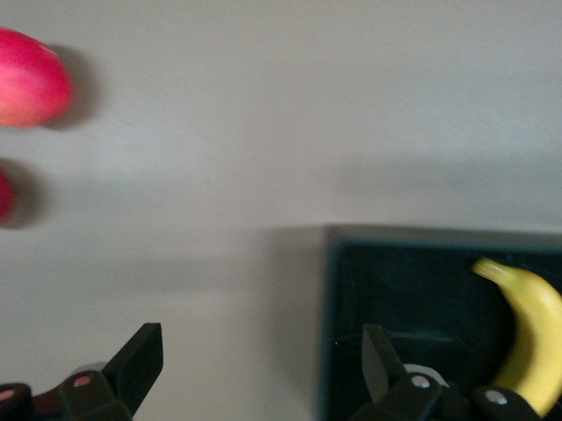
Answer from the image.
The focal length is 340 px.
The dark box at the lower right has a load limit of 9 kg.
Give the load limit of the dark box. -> 9 kg
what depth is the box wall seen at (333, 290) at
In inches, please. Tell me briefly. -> About 13.3in from the camera.
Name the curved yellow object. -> A banana
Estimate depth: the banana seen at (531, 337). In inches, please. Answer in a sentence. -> I'd estimate 12.4in.
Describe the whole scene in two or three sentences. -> A pale, smooth surface is seen from above, with a dark open box holding a banana at the lower right. Two reddish-pink, fruit-like objects are partly in view at the left edge. Black gripper fingers reach in from the bottom of the photo.
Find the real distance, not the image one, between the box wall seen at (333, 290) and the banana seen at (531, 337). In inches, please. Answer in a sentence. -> My estimate is 7.4in.
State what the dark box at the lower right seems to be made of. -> Plastic, by the look of it
